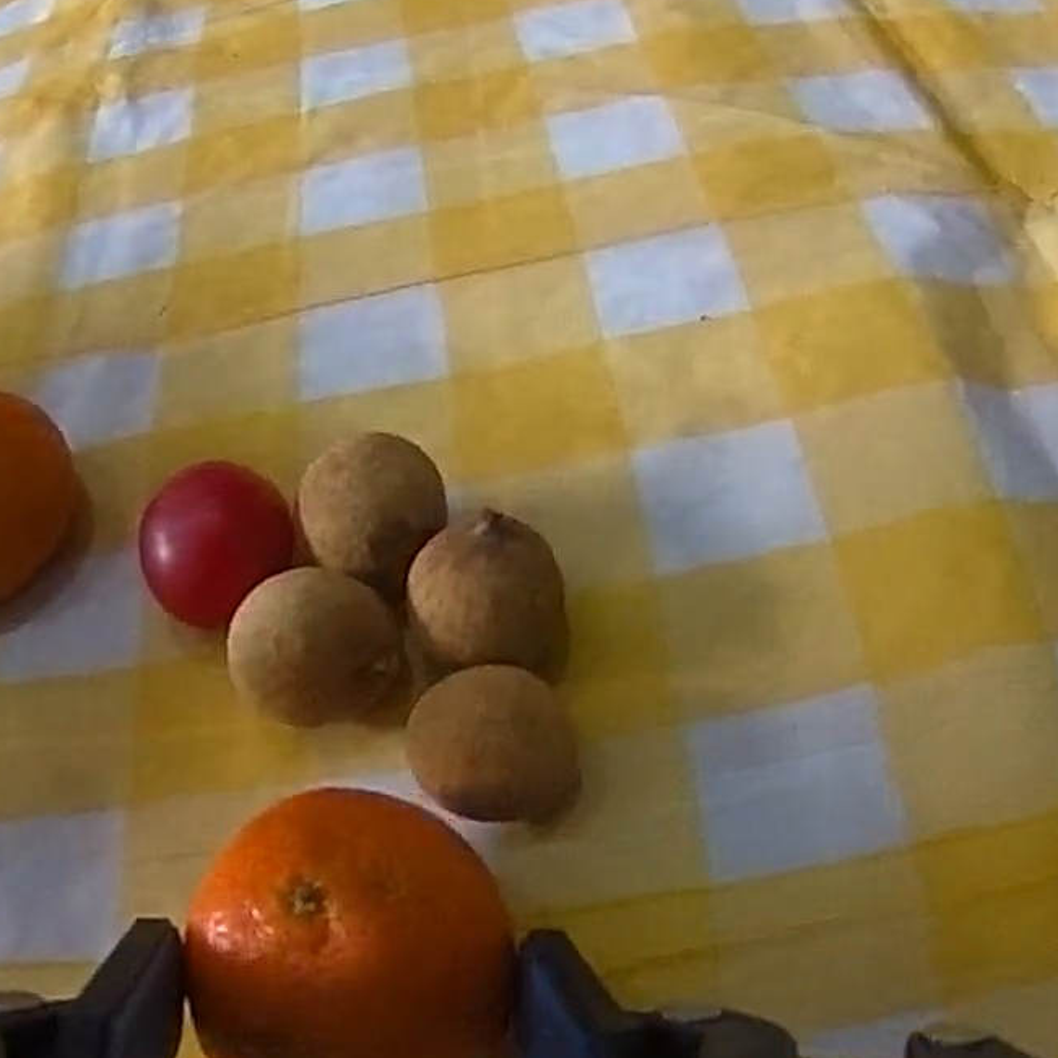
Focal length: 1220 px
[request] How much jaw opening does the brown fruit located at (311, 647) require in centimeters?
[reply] ~2.8 cm
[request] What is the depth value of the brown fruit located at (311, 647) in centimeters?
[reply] ~19.1 cm
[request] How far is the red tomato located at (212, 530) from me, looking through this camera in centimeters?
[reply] ~20.9 cm
